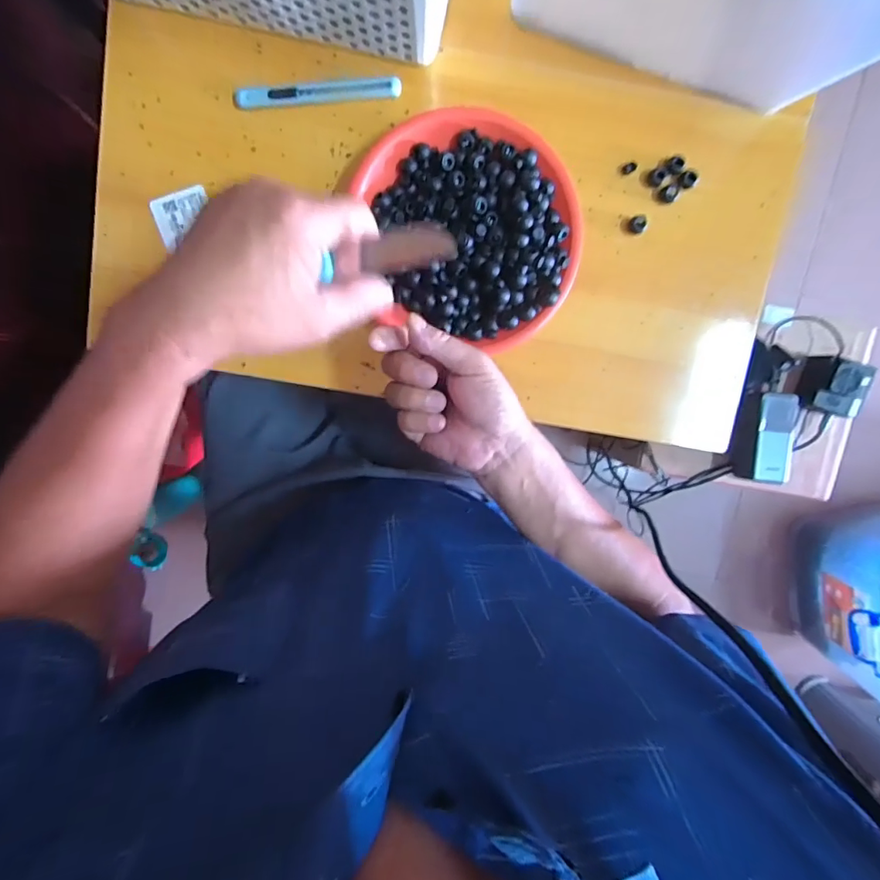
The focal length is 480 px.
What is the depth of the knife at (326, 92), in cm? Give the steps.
Edges: (232, 100), (401, 85)
Real span across the view ≈ 14.2 cm
Apparent span = √((401 - 232)² + (100 - 85)²) = 170 px
Depth = focal length × real span / apparent span = 480 × 14.2 / 170 = 40.1 cm
